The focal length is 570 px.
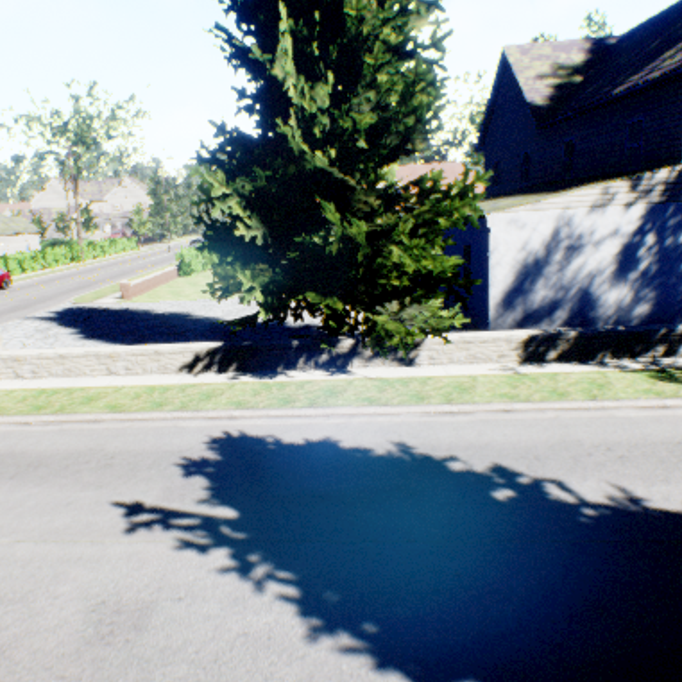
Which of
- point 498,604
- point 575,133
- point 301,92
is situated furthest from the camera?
point 575,133

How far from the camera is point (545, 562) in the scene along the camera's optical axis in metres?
6.61

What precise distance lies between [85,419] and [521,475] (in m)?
8.14

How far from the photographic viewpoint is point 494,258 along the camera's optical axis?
56.4 ft

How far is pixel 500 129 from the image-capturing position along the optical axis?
32.5m

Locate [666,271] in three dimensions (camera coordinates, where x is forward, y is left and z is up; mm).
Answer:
(17441, -8970, 1973)

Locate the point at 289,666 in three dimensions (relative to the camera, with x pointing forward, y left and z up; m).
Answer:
(5.05, 0.49, -2.86)

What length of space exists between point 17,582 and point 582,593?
6.03 metres

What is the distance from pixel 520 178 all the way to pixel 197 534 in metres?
27.1

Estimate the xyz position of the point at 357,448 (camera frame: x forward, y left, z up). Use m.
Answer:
(9.67, -0.20, -1.78)

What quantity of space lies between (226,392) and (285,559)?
6.26m

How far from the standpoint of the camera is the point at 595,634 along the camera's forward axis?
5.56 m

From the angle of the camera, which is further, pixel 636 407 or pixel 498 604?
pixel 636 407

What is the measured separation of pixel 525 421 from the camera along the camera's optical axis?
1079 cm

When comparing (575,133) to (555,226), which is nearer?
(555,226)

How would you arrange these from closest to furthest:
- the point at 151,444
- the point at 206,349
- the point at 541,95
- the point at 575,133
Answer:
the point at 151,444
the point at 206,349
the point at 575,133
the point at 541,95

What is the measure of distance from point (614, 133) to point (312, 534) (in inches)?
733

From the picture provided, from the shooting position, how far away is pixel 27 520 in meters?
7.37

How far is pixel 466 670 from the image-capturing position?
5091 millimetres

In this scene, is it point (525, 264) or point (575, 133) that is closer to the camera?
point (525, 264)

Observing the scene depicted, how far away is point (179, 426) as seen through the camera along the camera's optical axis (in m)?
10.8

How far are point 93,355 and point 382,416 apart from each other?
758cm

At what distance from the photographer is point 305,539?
699 centimetres
